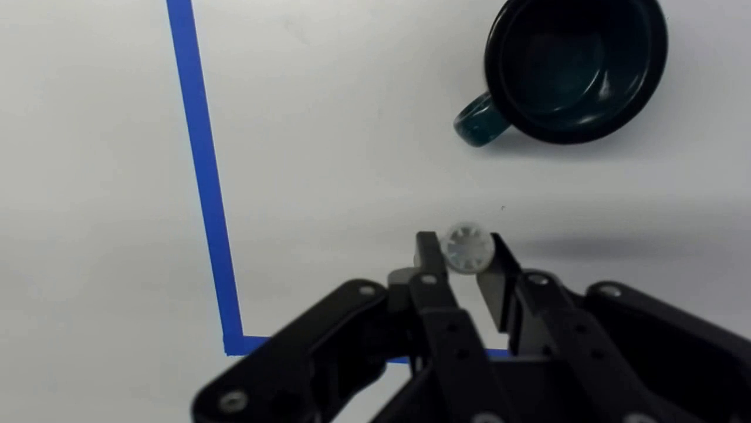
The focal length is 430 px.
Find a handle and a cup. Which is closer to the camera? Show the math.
Handle: pixel (481, 124), depth ≈ 28.7 cm
Cup: pixel (577, 50), depth ≈ 32.2 cm
Compare the depths: 28.7 < 32.2
Answer: handle
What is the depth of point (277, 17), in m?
0.359
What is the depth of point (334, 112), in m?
0.374
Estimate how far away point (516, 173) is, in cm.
36.5
